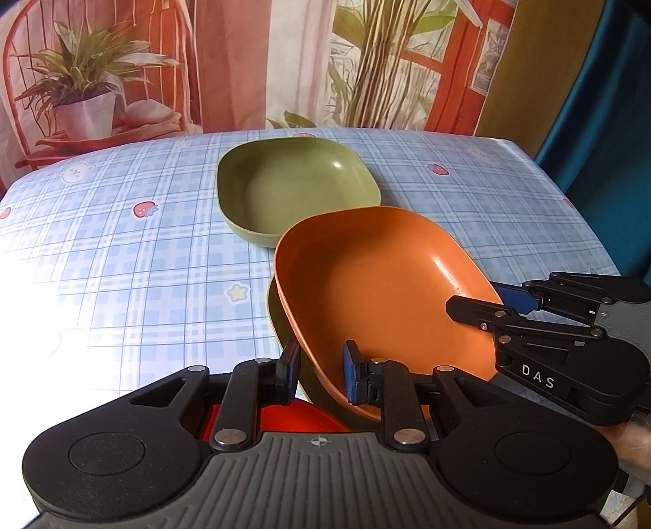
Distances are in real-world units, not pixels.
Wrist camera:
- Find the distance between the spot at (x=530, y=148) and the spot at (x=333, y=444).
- They're about 70.2 cm apart.
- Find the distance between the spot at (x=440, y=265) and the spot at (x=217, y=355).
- They're about 16.8 cm apart.
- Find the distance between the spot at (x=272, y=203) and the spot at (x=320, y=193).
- They're about 4.5 cm apart.
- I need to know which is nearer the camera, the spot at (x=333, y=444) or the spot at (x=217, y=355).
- Closer: the spot at (x=333, y=444)
